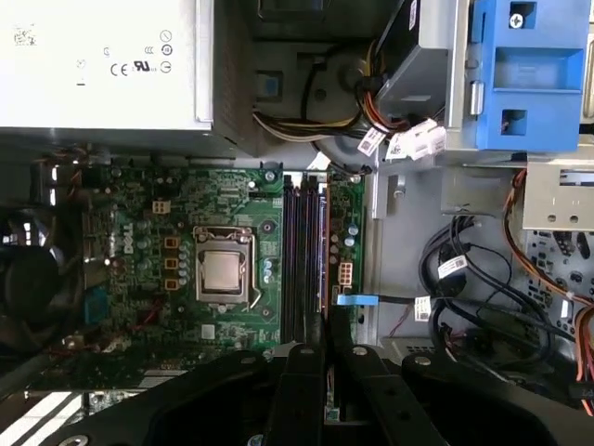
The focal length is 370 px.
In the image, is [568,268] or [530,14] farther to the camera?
[568,268]

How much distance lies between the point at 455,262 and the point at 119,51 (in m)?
0.26

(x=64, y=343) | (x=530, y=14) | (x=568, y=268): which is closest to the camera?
(x=530, y=14)

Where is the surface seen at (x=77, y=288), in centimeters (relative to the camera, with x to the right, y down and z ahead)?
(-16.2, 4.5, 26.7)

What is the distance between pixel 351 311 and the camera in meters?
0.32

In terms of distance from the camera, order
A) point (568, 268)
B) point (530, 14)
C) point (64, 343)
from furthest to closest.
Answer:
1. point (64, 343)
2. point (568, 268)
3. point (530, 14)

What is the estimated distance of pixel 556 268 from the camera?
0.937 feet

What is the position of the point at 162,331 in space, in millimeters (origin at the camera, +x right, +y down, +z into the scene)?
(-120, 93, 326)

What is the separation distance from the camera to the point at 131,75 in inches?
6.52

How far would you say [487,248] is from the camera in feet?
1.06

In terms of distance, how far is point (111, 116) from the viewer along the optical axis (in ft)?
0.55

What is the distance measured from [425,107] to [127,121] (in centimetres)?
20.2

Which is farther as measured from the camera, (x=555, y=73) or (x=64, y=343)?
(x=64, y=343)

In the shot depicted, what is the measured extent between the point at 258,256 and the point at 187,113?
0.556 ft

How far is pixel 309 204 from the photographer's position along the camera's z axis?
304mm

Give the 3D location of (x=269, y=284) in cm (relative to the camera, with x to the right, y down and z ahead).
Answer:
(-2.4, 5.0, 32.0)

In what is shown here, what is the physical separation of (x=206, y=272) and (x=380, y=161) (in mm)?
176

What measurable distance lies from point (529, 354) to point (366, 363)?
246 millimetres

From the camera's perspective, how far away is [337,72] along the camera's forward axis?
31.0 cm

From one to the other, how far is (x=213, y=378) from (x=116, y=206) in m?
0.25

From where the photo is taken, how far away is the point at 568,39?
14.9cm

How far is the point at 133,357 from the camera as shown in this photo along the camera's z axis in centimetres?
30.1

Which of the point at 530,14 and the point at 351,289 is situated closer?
the point at 530,14
